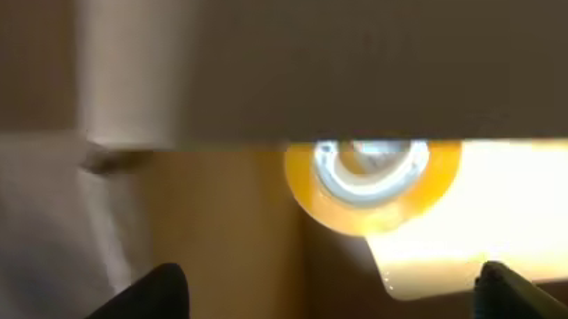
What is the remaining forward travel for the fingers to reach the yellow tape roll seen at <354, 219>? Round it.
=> That'd be 2 in.
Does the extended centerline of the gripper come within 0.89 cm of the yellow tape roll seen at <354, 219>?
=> no
